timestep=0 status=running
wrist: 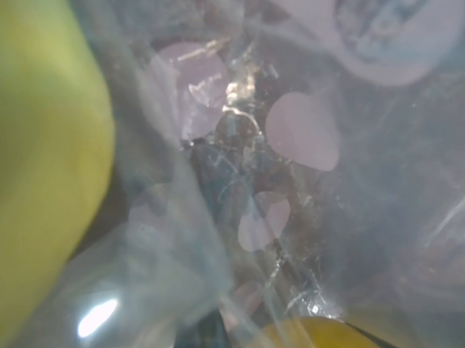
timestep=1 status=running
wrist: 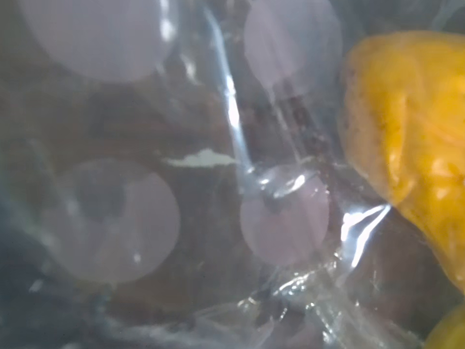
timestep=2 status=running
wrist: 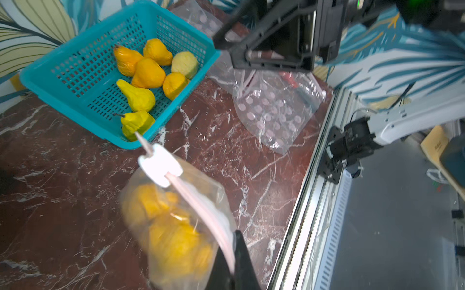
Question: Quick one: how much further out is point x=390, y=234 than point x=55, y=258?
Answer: Subtracting the depth of point x=55, y=258 from that of point x=390, y=234 gives 18.5 centimeters.

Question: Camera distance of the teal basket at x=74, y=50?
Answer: The teal basket at x=74, y=50 sits 35.5 centimeters from the camera.

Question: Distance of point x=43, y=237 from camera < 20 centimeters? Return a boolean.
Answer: False

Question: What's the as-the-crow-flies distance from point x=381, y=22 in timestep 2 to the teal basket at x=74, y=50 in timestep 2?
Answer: The Euclidean distance from point x=381, y=22 in timestep 2 to the teal basket at x=74, y=50 in timestep 2 measures 83.0 centimeters.

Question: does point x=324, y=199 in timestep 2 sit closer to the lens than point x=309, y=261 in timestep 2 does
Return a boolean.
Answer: False

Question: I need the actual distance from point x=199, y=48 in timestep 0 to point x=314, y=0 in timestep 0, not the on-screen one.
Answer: The distance from point x=199, y=48 in timestep 0 to point x=314, y=0 in timestep 0 is 3.3 centimeters.

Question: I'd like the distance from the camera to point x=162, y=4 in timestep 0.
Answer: The z-distance from the camera to point x=162, y=4 in timestep 0 is 5.3 centimeters.

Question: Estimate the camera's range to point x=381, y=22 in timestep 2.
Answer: The camera is separated from point x=381, y=22 in timestep 2 by 49.9 centimeters.

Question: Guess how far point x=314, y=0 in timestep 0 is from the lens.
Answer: Along the camera's viewing axis, point x=314, y=0 in timestep 0 is 6.4 centimeters out.

